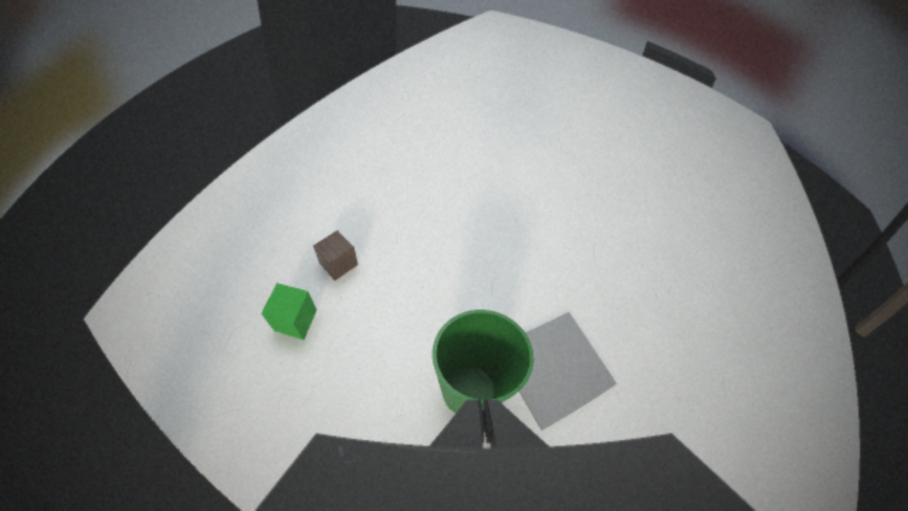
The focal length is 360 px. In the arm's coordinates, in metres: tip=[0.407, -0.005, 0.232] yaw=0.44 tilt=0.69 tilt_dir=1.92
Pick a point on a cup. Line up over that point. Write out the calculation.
Cup: at (481, 358)
Where the gripper would land if it went straight down: (454, 450)
Gap right in the image: about 0.020 m
Gap up in the image: about 0.081 m
Image right, in the arm's axes = (cos(yaw), sin(yaw)) = (cos(0.44), sin(0.44)) = (0.905, 0.426)
Image up, in the arm's axes = (-sin(yaw), cos(yaw)) = (-0.426, 0.905)
Move = gap right * image right + gap up * image up = 0.020 * (0.905, 0.426) + 0.081 * (-0.426, 0.905) = (-0.016, 0.082) m
New position = tip + move = (0.407, -0.005) + (-0.016, 0.082) = (0.391, 0.077) m
Distance to move = sqrt((-0.016)^2 + 0.082^2) = 0.084 m
Lined up already (within 0.02 m)? 0.084 >= 0.02, so no
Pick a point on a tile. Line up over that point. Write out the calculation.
Tile: at (562, 371)
Where the gripper would land if it went straight down: (454, 450)
Gap right in the image: about 0.105 m
Gap up in the image: about 0.079 m
Image right, in the arm's axes = (cos(yaw), sin(yaw)) = (cos(0.44), sin(0.44)) = (0.905, 0.426)
Image up, in the arm's axes = (-sin(yaw), cos(yaw)) = (-0.426, 0.905)
Move = gap right * image right + gap up * image up = 0.105 * (0.905, 0.426) + 0.079 * (-0.426, 0.905) = (0.061, 0.116) m
New position = tip + move = (0.407, -0.005) + (0.061, 0.116) = (0.468, 0.111) m
Distance to move = sqrt(0.061^2 + 0.116^2) = 0.131 m
Lined up already (within 0.02 m)? 0.131 >= 0.02, so no
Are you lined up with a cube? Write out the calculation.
Cube: at (290, 311)
Where the gripper would land if it went straight down: (454, 450)
Gap right in the image: about -0.163 m
Gap up in the image: about 0.105 m
Image right, in the arm's axes = (cos(yaw), sin(yaw)) = (cos(0.44), sin(0.44)) = (0.905, 0.426)
Image up, in the arm's axes = (-sin(yaw), cos(yaw)) = (-0.426, 0.905)
Move = gap right * image right + gap up * image up = -0.163 * (0.905, 0.426) + 0.105 * (-0.426, 0.905) = (-0.192, 0.026) m
New position = tip + move = (0.407, -0.005) + (-0.192, 0.026) = (0.215, 0.021) m
Distance to move = sqrt((-0.192)^2 + 0.026^2) = 0.194 m
Lined up (within 0.02 m)? 0.194 >= 0.02, so no
